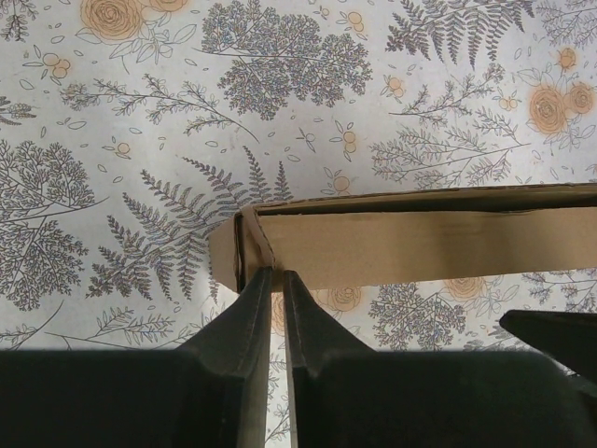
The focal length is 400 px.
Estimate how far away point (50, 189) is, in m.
0.26
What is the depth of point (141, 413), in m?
0.03
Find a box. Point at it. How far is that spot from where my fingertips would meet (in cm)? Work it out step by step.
Where the fingertips would meet: pixel (279, 279), depth ≈ 14.9 cm
Box: pixel (367, 240), depth ≈ 16.3 cm
Ahead = object depth - fingertip depth = 16.3 - 14.9 = 1.4 cm
Right of the fingertips ≈ 3.5 cm
Down from the fingertips ≈ -1.4 cm
Distance = sqrt(ahead^2 + right^2 + down^2) = sqrt(1.4^2 + 3.5^2 + (-1.4)^2) = 4.0 cm
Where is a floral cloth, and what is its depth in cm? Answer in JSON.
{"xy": [101, 120], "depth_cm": 26.4}
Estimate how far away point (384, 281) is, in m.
0.17
